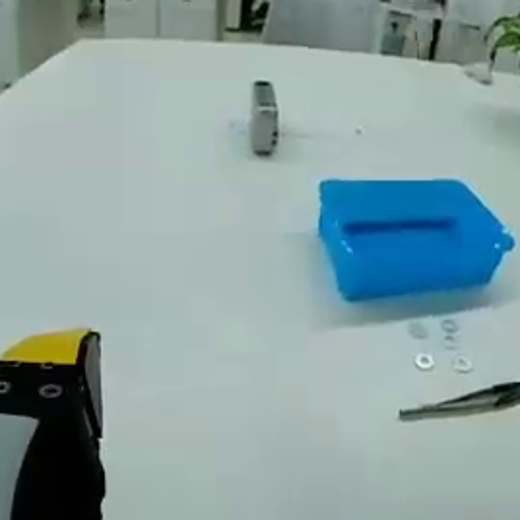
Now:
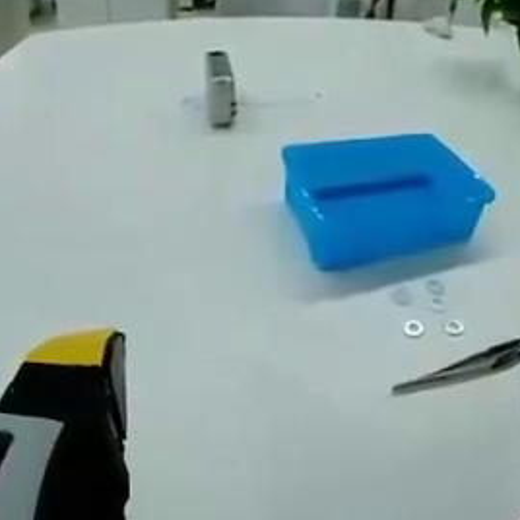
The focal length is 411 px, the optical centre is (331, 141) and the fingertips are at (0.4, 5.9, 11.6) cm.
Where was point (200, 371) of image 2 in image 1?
[219, 384]
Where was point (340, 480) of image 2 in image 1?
[341, 494]
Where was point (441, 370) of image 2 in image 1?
[446, 401]
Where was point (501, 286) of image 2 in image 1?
[514, 328]
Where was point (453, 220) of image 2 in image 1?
[473, 263]
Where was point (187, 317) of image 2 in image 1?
[211, 332]
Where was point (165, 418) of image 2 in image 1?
[180, 425]
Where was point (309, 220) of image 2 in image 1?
[338, 252]
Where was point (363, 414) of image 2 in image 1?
[371, 438]
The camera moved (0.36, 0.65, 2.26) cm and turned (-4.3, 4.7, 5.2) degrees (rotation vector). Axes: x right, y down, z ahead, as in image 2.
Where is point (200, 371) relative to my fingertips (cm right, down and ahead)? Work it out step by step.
Match in image 1: (219, 384)
Lens distortion: too large to triangulate
Depth by eye ≈ 22.4 cm
Right of the camera ≈ -8.4 cm
Down from the camera ≈ 14.8 cm
Offset = (right, down, depth) - fingertips = (-8.4, 14.8, 22.4) - (0.4, 5.9, 11.6) = (-8.8, 8.9, 10.8) cm
Between the fingers? no
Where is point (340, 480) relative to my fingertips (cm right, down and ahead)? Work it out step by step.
Match in image 1: (341, 494)
Lens distortion: too large to triangulate
Depth by eye ≈ 17.0 cm
Right of the camera ≈ 0.5 cm
Down from the camera ≈ 18.8 cm
Offset = (right, down, depth) - fingertips = (0.5, 18.8, 17.0) - (0.4, 5.9, 11.6) = (0.1, 12.9, 5.4) cm
Between the fingers? no
